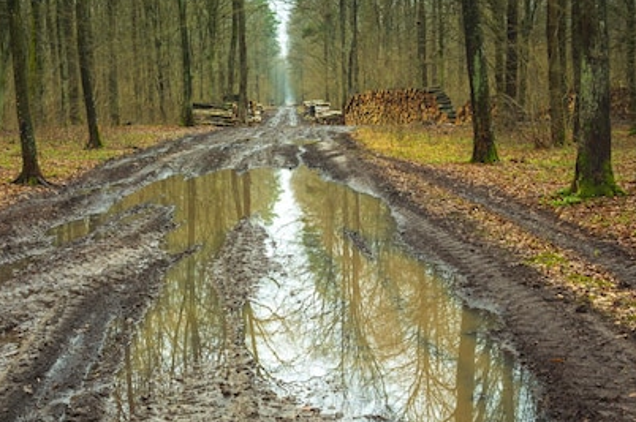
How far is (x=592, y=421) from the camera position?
5011 mm

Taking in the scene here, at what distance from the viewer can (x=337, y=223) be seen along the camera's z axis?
482 inches

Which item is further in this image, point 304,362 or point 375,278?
point 375,278

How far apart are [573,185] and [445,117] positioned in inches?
833

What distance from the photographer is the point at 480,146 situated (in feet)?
62.2

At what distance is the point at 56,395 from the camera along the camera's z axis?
16.7ft

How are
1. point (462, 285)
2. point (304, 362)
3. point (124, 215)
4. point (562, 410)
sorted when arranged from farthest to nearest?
point (124, 215) > point (462, 285) > point (304, 362) > point (562, 410)

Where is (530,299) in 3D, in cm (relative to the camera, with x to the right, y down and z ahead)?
(234, 99, 786)

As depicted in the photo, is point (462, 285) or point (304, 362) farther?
point (462, 285)

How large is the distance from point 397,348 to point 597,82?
7.89 m

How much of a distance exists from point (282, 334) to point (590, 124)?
26.5 feet

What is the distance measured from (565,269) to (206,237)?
17.3 feet

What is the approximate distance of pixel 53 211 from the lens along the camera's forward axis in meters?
12.8

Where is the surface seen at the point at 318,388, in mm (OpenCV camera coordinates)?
(5, 1463, 5654)

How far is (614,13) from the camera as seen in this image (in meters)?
32.7

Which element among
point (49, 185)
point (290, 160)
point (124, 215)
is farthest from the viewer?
point (290, 160)

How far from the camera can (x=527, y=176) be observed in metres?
16.4

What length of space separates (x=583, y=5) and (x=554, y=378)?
8.62 meters

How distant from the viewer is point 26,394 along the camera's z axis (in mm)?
5081

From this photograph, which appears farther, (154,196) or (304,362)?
(154,196)

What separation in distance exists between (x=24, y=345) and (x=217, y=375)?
190 cm

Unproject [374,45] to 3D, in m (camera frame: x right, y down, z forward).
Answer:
(3.47, -10.48, 44.82)

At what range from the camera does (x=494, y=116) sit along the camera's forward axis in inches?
1060
